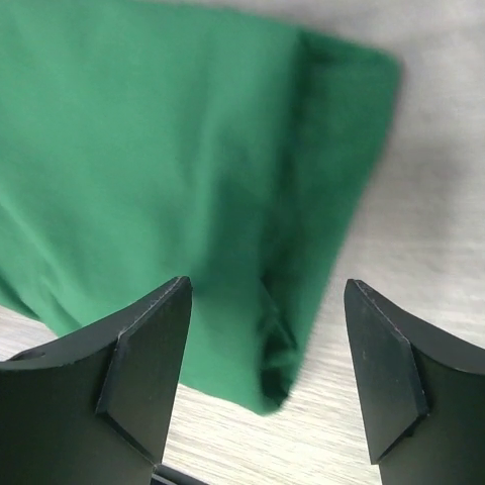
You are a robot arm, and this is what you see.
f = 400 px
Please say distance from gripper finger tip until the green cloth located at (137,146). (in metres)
0.090 m
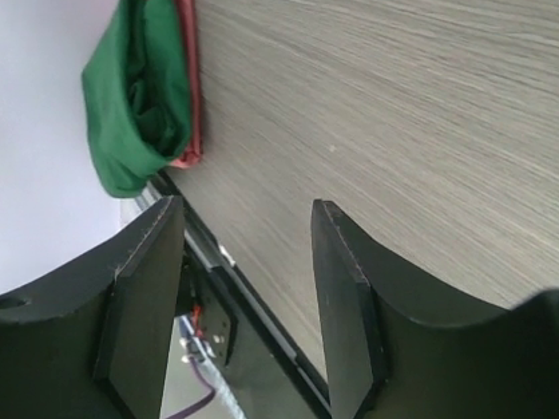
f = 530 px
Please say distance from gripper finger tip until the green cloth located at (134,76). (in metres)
0.393 m
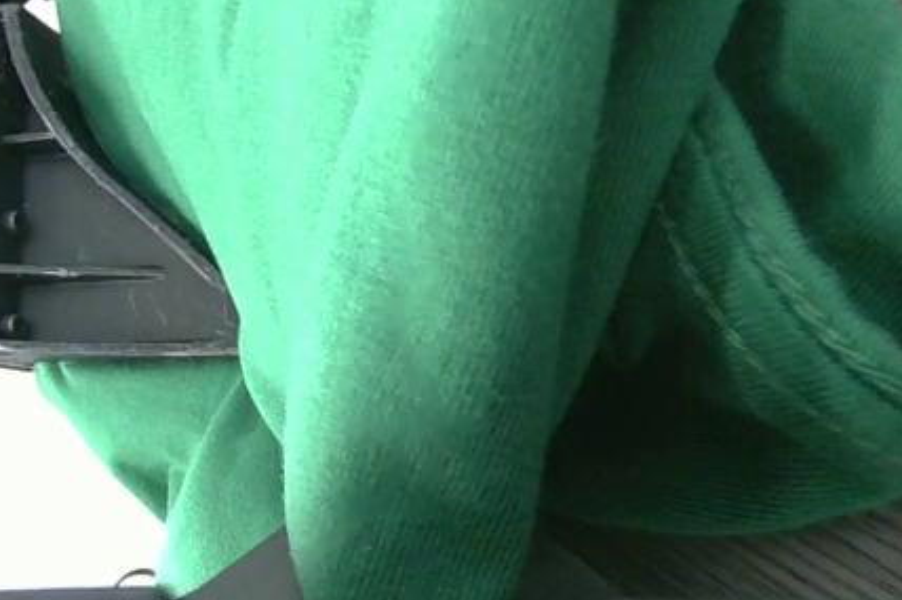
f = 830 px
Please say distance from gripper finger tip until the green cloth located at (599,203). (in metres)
0.070 m
